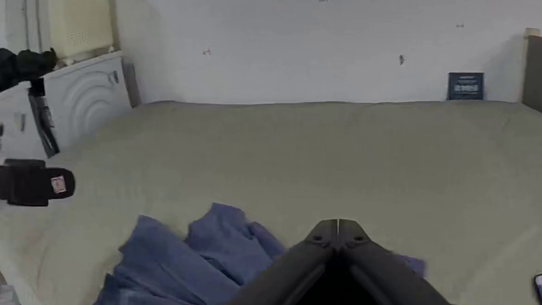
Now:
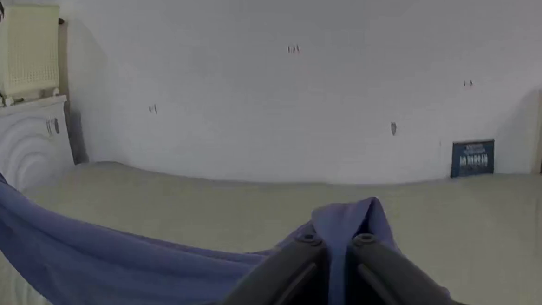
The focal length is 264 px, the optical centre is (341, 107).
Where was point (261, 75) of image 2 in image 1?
[298, 20]
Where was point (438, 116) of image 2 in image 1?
[436, 51]
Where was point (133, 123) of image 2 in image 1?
[187, 66]
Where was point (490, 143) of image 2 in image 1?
[480, 75]
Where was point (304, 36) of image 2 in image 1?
out of view
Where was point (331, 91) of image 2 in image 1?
[353, 31]
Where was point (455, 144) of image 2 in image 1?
[451, 74]
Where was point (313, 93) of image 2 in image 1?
[338, 33]
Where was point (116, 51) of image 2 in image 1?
[169, 9]
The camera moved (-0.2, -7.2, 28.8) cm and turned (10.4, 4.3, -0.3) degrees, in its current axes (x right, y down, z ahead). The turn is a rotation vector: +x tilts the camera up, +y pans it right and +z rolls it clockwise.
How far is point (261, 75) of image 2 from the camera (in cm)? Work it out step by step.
Same point in image 1: (298, 20)
Lens distortion: small
Corrected for the turn = (298, 20) rotated by (-10.4, -4.3, 0.3) degrees = (280, 70)
Disparity in x = 280 - 261 = 19 px
Pixels from centre = 280 - 341 = -61 px
Depth = (focal length · move right - pixels from centre · move ahead) / disparity = (264 · (-0.2) - (-61) · 28.8) / 19 = (-52.8 - (-1756.8)) / 19 = 1704 / 19 = 89.7 cm
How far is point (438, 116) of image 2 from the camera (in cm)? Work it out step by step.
Same point in image 1: (436, 51)
Lens distortion: too large to triangulate
Estimated depth ≈ 88.8 cm
